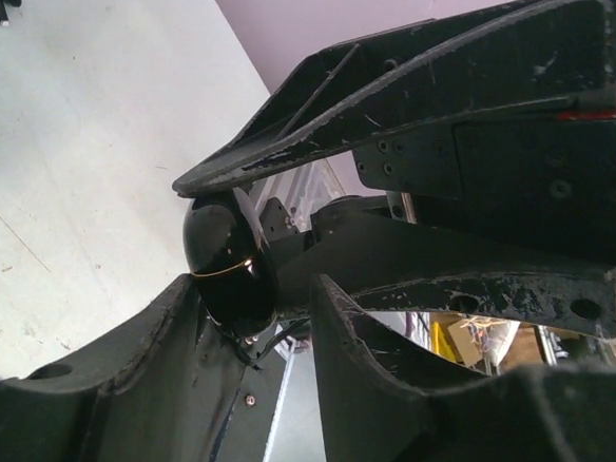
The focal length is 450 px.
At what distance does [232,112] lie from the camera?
0.523 metres

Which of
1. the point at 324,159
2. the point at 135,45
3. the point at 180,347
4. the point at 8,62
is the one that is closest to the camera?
the point at 180,347

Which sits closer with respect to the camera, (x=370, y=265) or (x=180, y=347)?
(x=180, y=347)

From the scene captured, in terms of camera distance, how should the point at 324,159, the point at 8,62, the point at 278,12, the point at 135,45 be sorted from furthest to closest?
the point at 324,159
the point at 278,12
the point at 135,45
the point at 8,62

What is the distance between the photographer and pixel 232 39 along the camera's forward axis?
1.883ft

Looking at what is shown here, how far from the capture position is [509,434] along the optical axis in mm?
38

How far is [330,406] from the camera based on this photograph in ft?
0.321

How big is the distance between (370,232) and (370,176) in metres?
0.024

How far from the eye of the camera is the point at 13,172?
0.851 ft

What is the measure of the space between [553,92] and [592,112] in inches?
0.85

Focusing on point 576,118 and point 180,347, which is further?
point 576,118

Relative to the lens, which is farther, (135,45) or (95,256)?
(135,45)

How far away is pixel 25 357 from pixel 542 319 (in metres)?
0.251

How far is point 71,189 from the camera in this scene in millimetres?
294

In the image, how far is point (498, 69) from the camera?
114 mm

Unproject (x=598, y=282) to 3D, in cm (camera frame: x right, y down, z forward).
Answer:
(7.7, 1.4, 12.8)

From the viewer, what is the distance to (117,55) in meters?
0.372

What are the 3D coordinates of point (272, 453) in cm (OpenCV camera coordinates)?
(-3.3, 20.1, 41.0)

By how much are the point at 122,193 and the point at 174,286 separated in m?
0.239

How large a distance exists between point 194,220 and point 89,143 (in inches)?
9.28

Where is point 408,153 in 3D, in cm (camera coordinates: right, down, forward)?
(3.6, -2.8, 17.0)

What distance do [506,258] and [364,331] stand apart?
0.219 ft

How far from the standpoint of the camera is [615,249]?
0.437ft
